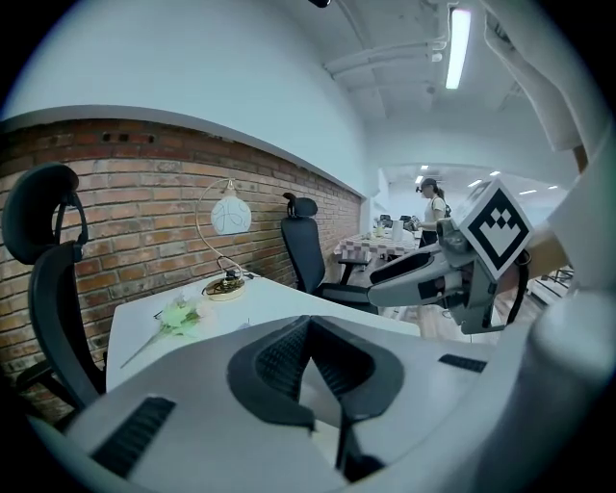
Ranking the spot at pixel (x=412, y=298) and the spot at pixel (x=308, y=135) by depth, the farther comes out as the spot at pixel (x=308, y=135).
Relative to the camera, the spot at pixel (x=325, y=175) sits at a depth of 4.3ft.
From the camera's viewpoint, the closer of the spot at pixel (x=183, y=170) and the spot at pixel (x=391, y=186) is the spot at pixel (x=183, y=170).
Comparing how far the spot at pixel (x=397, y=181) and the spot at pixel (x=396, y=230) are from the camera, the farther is the spot at pixel (x=397, y=181).
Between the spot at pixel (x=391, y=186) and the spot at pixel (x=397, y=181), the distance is 1.0ft.
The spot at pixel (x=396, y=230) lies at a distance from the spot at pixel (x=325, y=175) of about 3.7ft.
